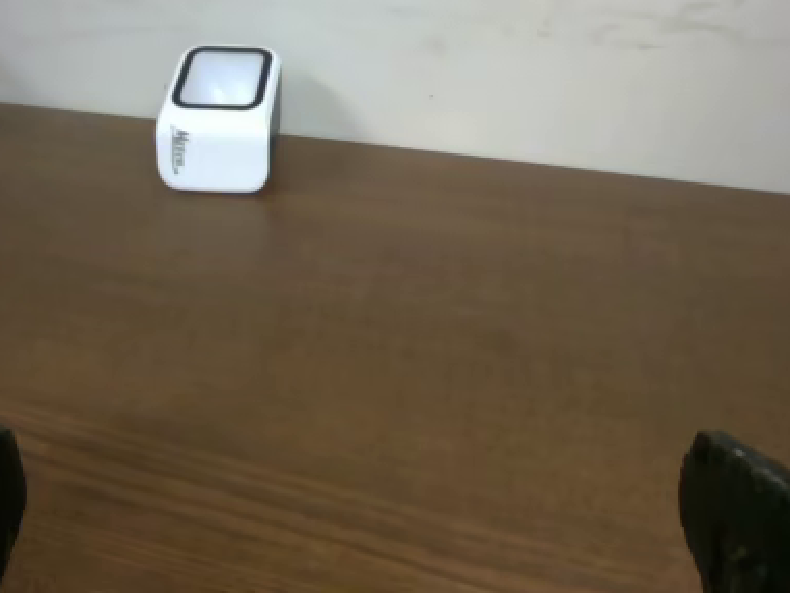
[request] I need the width of the white barcode scanner.
A) 0.053 metres
B) 0.169 metres
C) 0.030 metres
D) 0.095 metres
[reply] D)
[request] Depth to the white barcode scanner, please.
A) 0.813 metres
B) 0.528 metres
[reply] B)
